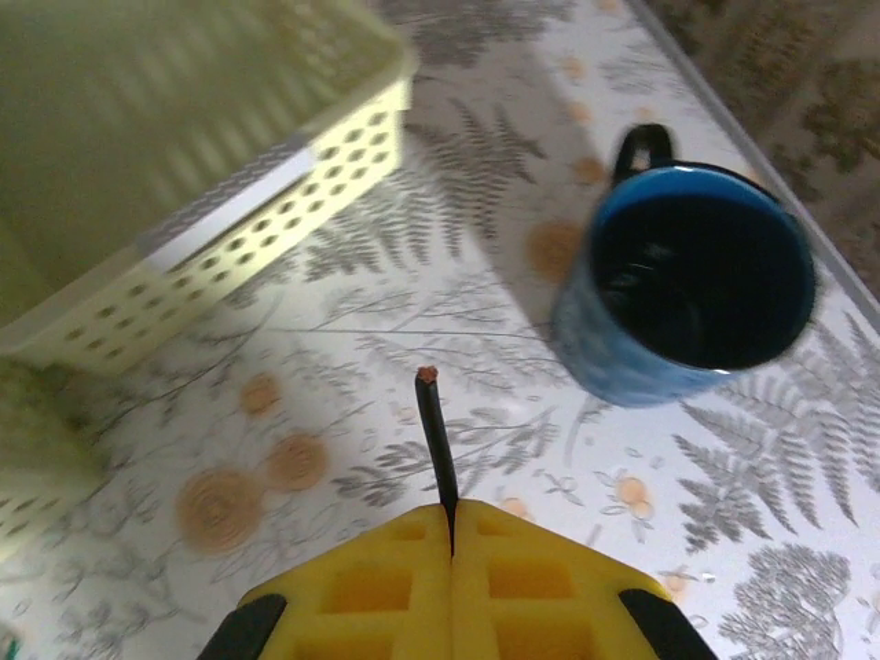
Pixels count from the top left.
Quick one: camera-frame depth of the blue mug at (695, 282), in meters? 0.267
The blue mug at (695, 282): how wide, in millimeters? 85
